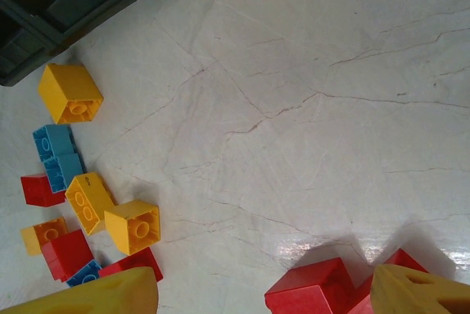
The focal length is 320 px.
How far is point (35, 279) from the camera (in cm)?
44.6
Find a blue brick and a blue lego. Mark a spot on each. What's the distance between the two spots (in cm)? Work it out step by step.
Blue brick: pixel (64, 167), depth ≈ 29.8 cm
Blue lego: pixel (53, 138), depth ≈ 30.1 cm
Difference in the image plane ≈ 3.0 cm
Depth difference = 30.1 - 29.8 = 0.3 cm
Distance = √(difference in the image plane² + depth difference²) = √(3.0² + 0.3²) = 3.0 cm
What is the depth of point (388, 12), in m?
0.15
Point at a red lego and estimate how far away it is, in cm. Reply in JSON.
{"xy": [308, 301], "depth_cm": 16.6}
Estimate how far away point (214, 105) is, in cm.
21.4
